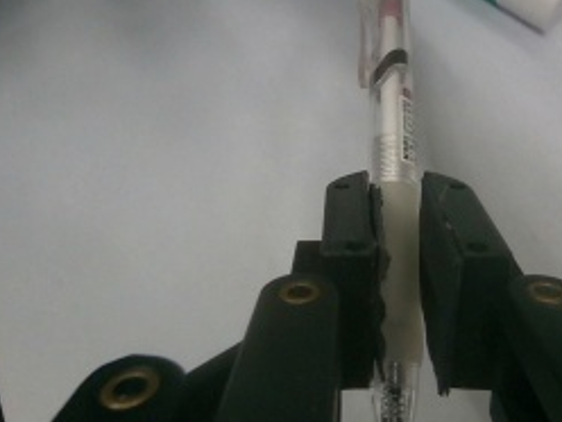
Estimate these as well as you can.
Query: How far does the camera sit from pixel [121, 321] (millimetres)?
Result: 187
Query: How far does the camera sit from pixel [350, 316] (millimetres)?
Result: 78
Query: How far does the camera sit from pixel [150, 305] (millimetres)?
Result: 187
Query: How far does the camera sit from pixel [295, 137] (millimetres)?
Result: 203
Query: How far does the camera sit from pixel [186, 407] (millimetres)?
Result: 61
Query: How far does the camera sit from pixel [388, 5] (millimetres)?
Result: 130
